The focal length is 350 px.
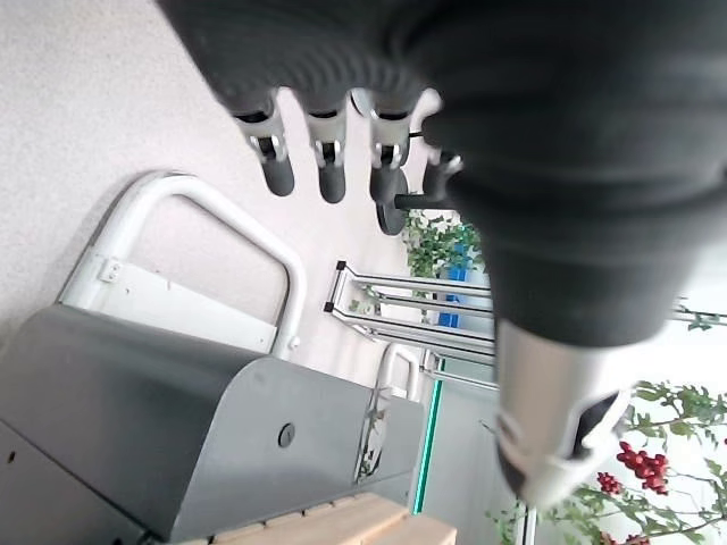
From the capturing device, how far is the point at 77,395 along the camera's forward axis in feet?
0.95

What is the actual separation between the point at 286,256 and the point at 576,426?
788 millimetres

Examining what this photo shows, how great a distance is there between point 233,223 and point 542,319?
0.69 meters

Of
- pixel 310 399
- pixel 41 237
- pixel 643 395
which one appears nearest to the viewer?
pixel 310 399

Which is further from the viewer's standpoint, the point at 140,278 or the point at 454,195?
the point at 140,278

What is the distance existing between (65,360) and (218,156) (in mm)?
474

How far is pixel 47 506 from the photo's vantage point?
25.4cm

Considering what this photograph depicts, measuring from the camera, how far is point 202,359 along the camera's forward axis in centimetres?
25.8

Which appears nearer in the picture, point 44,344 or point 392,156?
point 392,156

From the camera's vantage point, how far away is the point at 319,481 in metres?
0.35

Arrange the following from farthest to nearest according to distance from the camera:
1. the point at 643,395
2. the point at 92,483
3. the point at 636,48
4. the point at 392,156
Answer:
1. the point at 643,395
2. the point at 92,483
3. the point at 392,156
4. the point at 636,48

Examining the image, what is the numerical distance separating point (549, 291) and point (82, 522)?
0.32 meters

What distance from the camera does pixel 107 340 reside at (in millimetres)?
307

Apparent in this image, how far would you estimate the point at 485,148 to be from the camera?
63mm

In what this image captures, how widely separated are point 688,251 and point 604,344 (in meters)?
0.02

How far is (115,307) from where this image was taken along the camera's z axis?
500 millimetres

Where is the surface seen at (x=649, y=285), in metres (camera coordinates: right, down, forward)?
(0.047, -0.001, 0.061)

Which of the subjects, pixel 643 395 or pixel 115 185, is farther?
pixel 643 395

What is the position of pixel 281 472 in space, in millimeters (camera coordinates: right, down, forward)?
(-74, 149, 293)

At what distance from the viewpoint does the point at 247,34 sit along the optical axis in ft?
0.25

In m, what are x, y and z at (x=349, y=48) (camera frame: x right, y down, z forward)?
(-0.005, -0.051, 0.075)

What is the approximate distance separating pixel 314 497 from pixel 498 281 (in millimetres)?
351

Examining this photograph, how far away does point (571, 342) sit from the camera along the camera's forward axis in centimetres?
7.0
